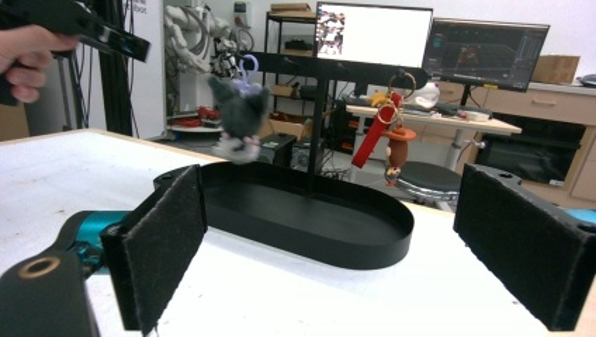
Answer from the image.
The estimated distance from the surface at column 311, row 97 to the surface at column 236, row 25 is 1.18 m.
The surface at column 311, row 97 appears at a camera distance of 3.08 m.
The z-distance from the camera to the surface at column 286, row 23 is 3.22 m.
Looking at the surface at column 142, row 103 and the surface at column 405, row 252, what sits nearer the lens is the surface at column 405, row 252.
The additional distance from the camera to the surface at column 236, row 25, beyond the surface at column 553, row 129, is 1.19 m.
